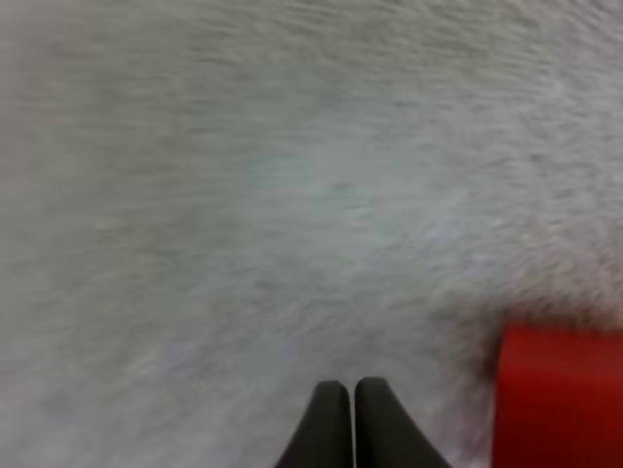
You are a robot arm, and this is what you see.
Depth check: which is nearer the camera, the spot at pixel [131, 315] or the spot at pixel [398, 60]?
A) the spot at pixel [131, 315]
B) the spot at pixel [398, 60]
B
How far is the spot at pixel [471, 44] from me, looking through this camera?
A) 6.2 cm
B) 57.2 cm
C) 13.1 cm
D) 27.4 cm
C
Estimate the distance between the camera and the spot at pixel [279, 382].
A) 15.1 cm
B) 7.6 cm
A
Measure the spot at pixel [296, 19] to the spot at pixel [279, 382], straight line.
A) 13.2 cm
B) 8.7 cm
B
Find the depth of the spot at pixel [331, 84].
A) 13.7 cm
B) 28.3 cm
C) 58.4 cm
A
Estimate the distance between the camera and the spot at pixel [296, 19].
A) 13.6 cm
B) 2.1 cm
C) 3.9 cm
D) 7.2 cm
A
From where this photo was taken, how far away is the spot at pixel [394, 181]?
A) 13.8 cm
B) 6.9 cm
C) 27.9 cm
A
